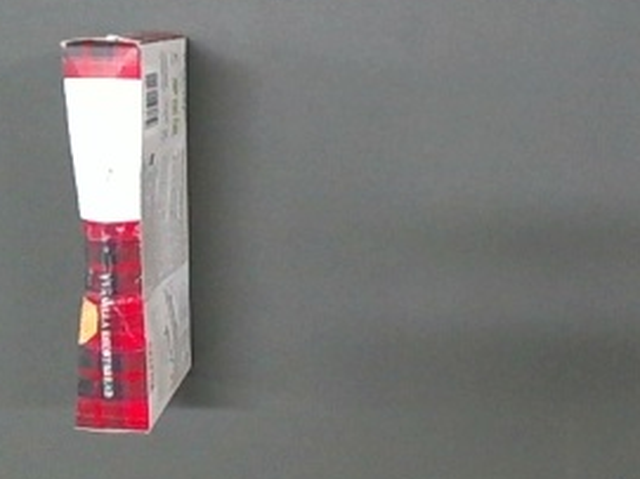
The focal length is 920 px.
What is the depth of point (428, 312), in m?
0.56
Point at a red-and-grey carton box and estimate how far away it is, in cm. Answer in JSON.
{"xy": [123, 79], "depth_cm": 43.4}
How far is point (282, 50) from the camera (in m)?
0.53
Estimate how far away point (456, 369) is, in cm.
56.4
